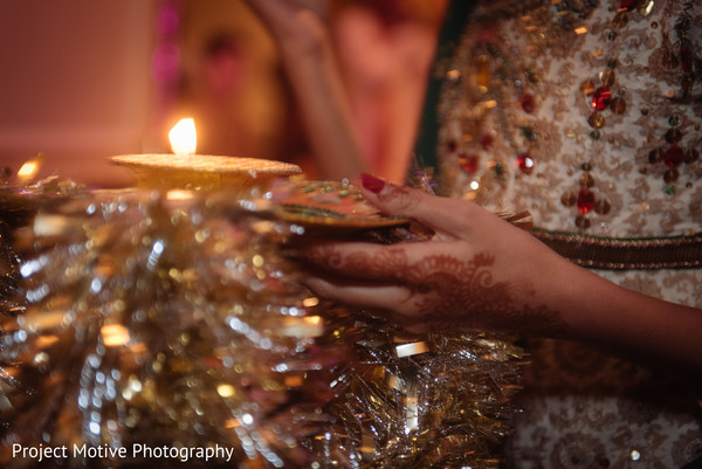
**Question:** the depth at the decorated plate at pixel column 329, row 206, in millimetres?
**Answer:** 372 millimetres

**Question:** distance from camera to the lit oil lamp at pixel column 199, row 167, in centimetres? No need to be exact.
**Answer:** 40 centimetres

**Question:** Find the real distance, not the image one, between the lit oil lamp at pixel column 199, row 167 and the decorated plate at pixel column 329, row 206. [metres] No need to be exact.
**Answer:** 0.09 metres

